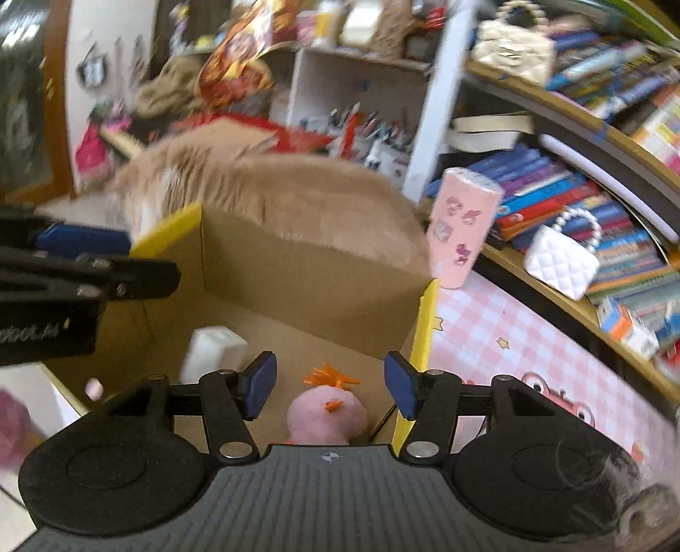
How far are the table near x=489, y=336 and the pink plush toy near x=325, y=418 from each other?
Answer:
I'd say 27.8 cm.
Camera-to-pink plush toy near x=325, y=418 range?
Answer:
I'd estimate 20.9 cm.
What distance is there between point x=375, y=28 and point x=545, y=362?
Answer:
The distance is about 56.6 cm.
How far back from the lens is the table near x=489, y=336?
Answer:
Somewhere near 38.2 cm.
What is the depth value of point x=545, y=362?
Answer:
Close to 35.6 cm.
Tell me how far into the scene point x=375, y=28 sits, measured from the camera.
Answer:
It's 38.4 cm away.
